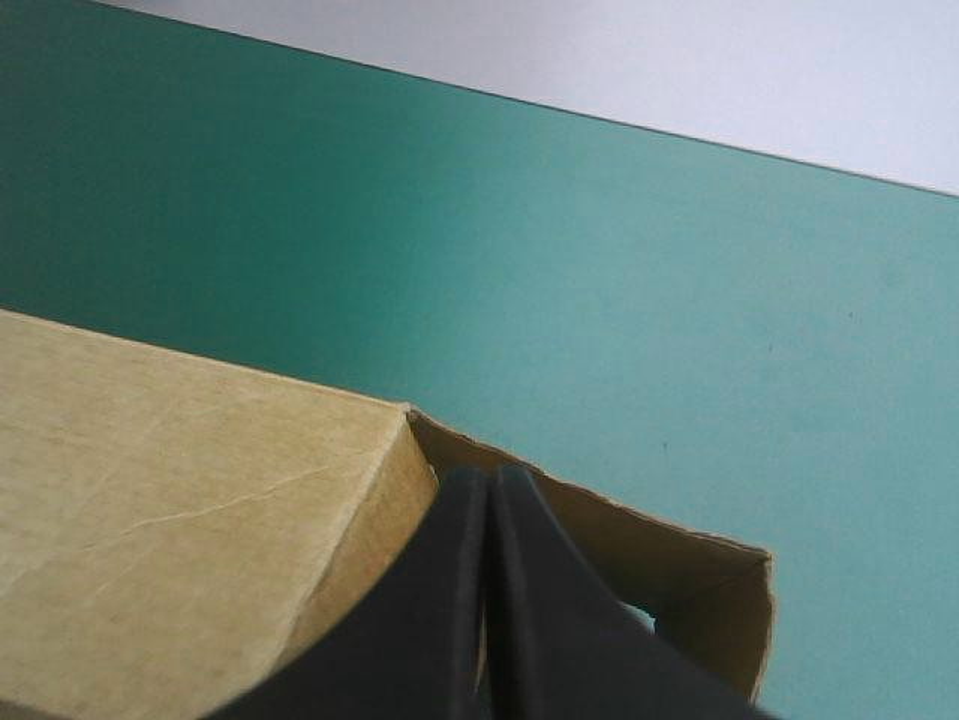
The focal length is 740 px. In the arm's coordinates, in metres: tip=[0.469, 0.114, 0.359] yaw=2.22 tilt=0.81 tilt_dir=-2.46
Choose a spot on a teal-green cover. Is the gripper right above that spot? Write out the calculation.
Teal-green cover: pixel (711, 330)
Where the gripper would land: (492, 631)
Error right in the image ≈ 0.127 m
Error up in the image ≈ 0.166 m
Image right, in the arm's axes = (cos(yaw), sin(yaw)) = (cos(2.22), sin(2.22)) = (-0.605, 0.797)
Image up, in the arm's axes = (-sin(yaw), cos(yaw)) = (-0.797, -0.605)
Move = error right · image right + error up · image up = 0.127 · (-0.605, 0.797) + 0.166 · (-0.797, -0.605) = (-0.209, 0.001) m
New position = tip + move = (0.469, 0.114) + (-0.209, 0.001) = (0.260, 0.115) m
Length of the move = √((-0.209)² + 0.001²) = 0.209 m
Lined up (within 0.02 m)? 0.209 ≥ 0.02, so no
